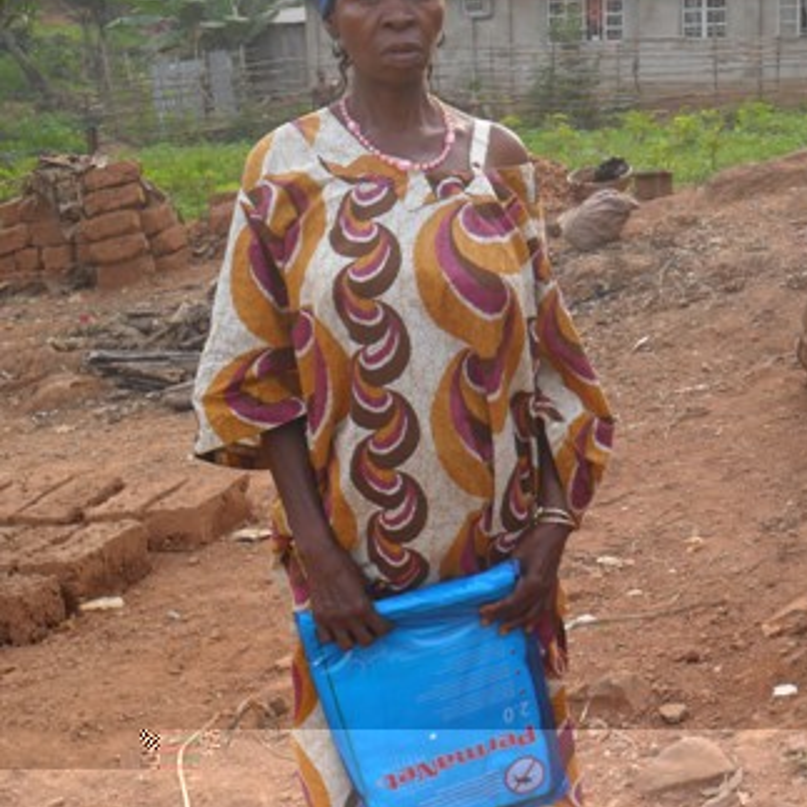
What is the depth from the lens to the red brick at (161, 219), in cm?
960.0
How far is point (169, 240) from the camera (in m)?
9.485
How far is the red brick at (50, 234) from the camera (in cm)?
767.5
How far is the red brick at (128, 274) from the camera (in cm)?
766.0
